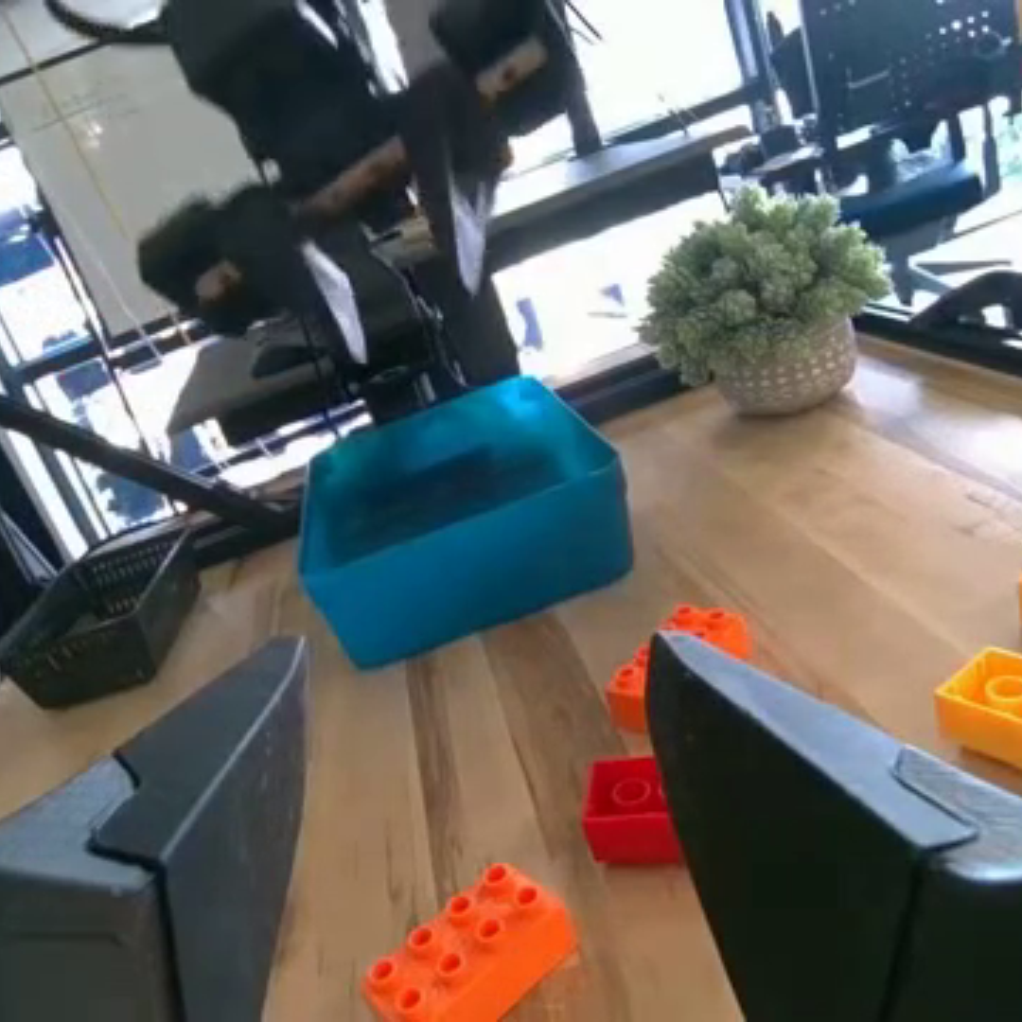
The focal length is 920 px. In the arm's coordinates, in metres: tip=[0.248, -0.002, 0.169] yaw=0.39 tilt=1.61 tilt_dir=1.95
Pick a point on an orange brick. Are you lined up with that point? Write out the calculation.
Orange brick: pixel (625, 708)
Where the gripper would land if it went straight down: below the image
Error right in the image ≈ 0.029 m
Error up in the image ≈ 0.246 m
Image right, in the arm's axes = (cos(yaw), sin(yaw)) = (cos(0.39), sin(0.39)) = (0.925, 0.380)
Image up, in the arm's axes = (-sin(yaw), cos(yaw)) = (-0.380, 0.925)
Move = error right × image right + error up × image up = 0.029 × (0.925, 0.380) + 0.246 × (-0.380, 0.925) = (-0.067, 0.239) m
New position = tip + move = (0.248, -0.002) + (-0.067, 0.239) = (0.181, 0.237) m
Length of the move = √((-0.067)² + 0.239²) = 0.248 m
Lined up (within 0.02 m)? 0.248 ≥ 0.02, so no
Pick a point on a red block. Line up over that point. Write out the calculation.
Red block: pixel (631, 838)
Where the gripper would land if it went straight down: below the image
Error right in the image ≈ 0.013 m
Error up in the image ≈ 0.166 m
Image right, in the arm's axes = (cos(yaw), sin(yaw)) = (cos(0.39), sin(0.39)) = (0.925, 0.380)
Image up, in the arm's axes = (-sin(yaw), cos(yaw)) = (-0.380, 0.925)
Move = error right × image right + error up × image up = 0.013 × (0.925, 0.380) + 0.166 × (-0.380, 0.925) = (-0.051, 0.158) m
New position = tip + move = (0.248, -0.002) + (-0.051, 0.158) = (0.197, 0.156) m
Length of the move = √((-0.051)² + 0.158²) = 0.166 m
Already lined up (within 0.02 m)? 0.166 ≥ 0.02, so no
